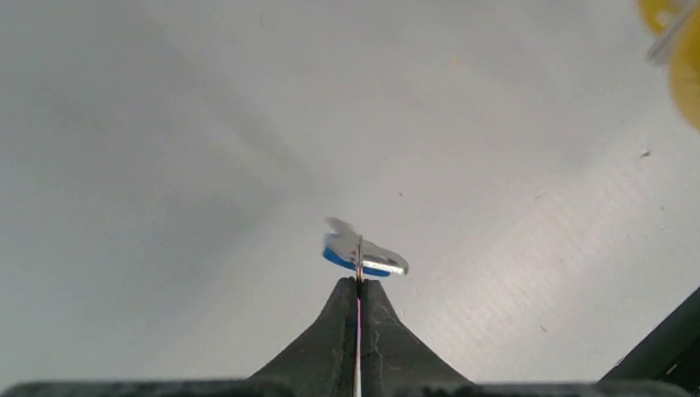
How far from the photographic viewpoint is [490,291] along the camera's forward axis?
0.767 ft

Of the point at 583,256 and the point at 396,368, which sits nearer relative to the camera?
the point at 396,368

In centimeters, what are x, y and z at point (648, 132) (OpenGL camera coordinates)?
(14.0, 3.1, -23.5)

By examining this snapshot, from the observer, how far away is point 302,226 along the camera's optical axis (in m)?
0.227

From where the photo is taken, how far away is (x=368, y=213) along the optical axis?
0.749 ft

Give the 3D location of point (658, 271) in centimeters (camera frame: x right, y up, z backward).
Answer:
(14.9, -3.5, -23.9)

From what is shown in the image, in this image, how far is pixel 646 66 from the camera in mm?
233

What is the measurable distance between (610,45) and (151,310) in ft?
0.782

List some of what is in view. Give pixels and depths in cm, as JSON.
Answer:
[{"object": "blue-headed key", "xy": [367, 252], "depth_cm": 22.9}]

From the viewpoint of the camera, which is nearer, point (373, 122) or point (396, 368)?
point (396, 368)

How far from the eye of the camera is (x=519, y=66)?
9.04 inches

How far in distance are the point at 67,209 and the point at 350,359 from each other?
0.598 ft

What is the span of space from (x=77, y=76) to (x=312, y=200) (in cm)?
11.0

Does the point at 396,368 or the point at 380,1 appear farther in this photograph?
the point at 380,1

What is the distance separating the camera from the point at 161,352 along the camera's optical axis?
22.5 centimetres

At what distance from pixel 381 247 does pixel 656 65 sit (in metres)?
0.150

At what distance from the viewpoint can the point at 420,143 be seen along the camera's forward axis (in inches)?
8.99

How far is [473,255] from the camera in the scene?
0.232m
